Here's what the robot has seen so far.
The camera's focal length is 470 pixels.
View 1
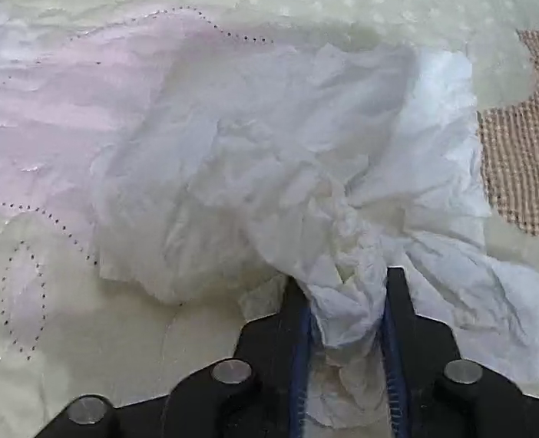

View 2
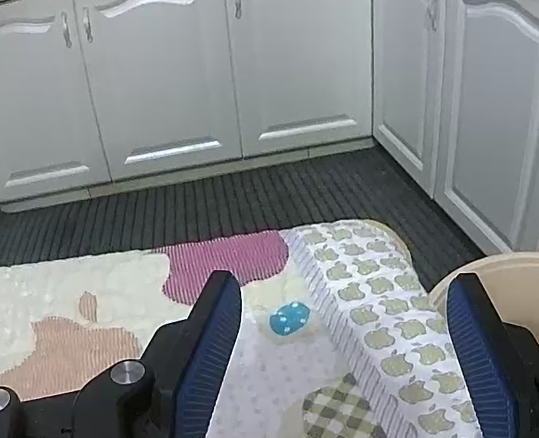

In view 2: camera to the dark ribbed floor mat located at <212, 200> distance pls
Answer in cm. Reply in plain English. Roughly 154.0 centimeters.
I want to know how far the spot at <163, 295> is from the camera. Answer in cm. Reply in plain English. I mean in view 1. Around 12.9 centimeters.
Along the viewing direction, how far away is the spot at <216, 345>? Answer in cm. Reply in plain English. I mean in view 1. Somewhere near 13.1 centimeters.
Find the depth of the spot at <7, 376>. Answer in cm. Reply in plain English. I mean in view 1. The camera is 12.2 centimeters from the spot at <7, 376>.
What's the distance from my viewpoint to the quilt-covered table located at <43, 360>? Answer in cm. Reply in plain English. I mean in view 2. Somewhere near 34.5 centimeters.
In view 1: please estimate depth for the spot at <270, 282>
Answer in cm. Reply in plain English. About 11.9 centimeters from the camera.
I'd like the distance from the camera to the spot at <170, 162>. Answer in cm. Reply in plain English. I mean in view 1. The spot at <170, 162> sits about 12.5 centimeters away.
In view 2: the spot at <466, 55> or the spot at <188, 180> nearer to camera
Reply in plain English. The spot at <466, 55> is closest.
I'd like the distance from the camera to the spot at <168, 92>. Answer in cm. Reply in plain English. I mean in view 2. The camera is 145.5 centimeters from the spot at <168, 92>.
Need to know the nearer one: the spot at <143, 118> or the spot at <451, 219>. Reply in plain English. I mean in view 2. I'd say the spot at <451, 219>.
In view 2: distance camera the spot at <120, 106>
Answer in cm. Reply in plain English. 144.6 centimeters, roughly.
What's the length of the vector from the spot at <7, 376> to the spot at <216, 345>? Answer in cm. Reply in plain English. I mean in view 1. Approximately 6.7 centimeters.
